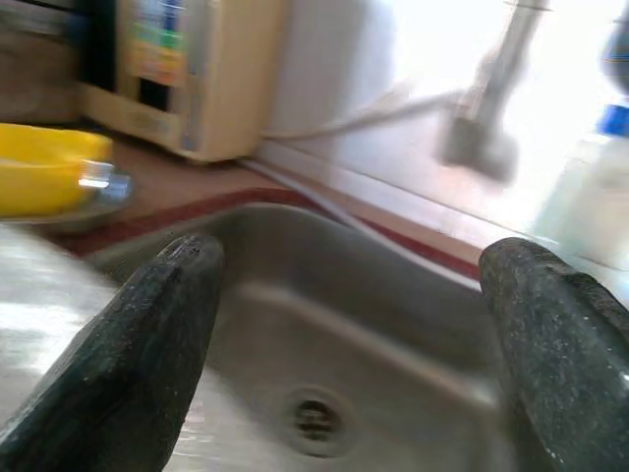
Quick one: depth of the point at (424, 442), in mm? 419
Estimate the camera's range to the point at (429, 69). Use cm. 48.9
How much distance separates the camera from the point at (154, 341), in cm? 6.4
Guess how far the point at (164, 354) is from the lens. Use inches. 2.6
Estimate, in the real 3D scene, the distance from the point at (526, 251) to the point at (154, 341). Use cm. 7.8
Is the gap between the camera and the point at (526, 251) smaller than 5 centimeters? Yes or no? no
